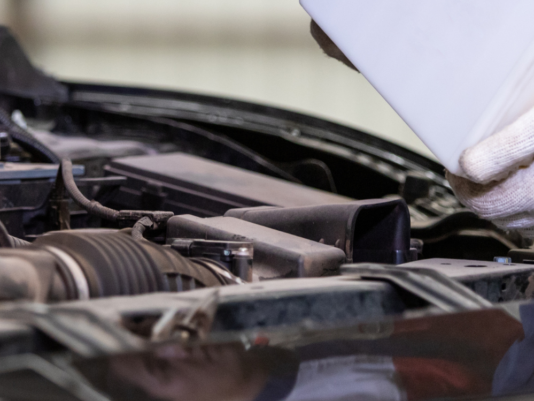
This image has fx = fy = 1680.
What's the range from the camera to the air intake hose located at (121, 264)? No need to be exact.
44 in from the camera.
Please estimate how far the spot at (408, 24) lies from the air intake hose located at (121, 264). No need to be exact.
About 11 in apart.
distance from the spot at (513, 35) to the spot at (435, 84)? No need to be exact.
Around 3 in.
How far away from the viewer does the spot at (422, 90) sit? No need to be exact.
About 47 in from the camera.
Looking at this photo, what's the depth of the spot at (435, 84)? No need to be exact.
I'd estimate 47 in.
